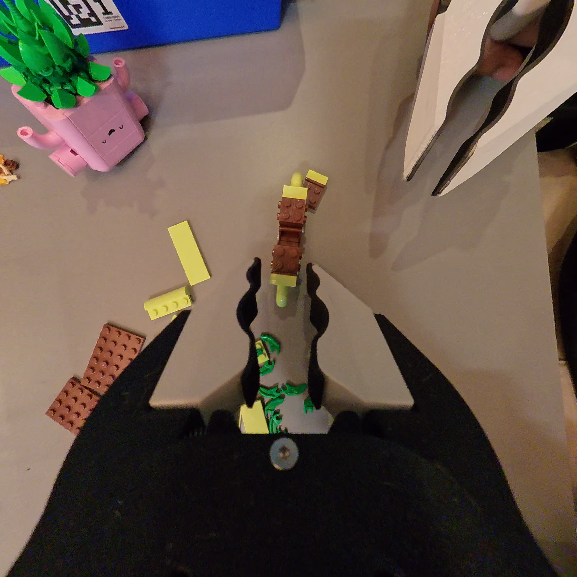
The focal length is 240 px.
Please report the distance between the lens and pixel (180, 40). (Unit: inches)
7.5 in
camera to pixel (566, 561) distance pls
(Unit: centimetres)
18.0 cm
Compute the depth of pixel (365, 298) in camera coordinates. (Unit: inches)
7.4 in
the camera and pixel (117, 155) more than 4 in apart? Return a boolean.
true
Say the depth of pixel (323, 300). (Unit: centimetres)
10.2 cm
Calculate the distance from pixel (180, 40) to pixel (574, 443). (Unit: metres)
0.458 m
